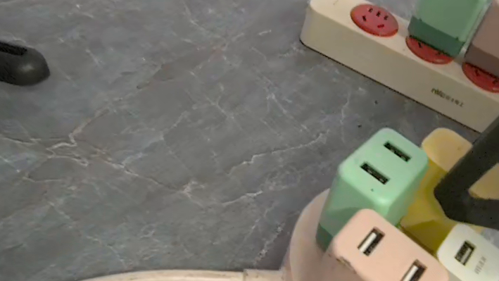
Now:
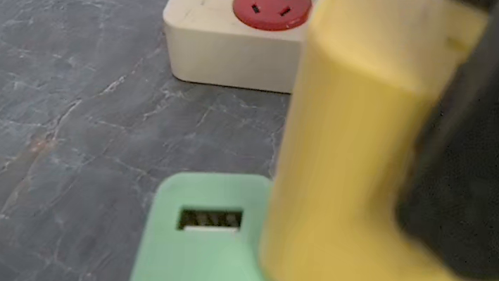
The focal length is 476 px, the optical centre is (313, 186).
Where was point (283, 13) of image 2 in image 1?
[379, 26]
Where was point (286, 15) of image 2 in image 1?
[381, 28]
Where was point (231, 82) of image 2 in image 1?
[334, 56]
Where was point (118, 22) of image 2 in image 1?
out of view
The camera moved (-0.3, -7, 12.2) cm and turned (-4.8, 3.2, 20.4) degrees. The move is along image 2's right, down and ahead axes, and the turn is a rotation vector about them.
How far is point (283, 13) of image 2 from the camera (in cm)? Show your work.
Match in image 1: (379, 26)
Lens distortion: small, but non-square pixels can throw off triangulation
Depth ~ 21.3 cm
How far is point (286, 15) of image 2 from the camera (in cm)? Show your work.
Match in image 1: (381, 28)
Lens distortion: small, but non-square pixels can throw off triangulation
Depth ~ 21.3 cm
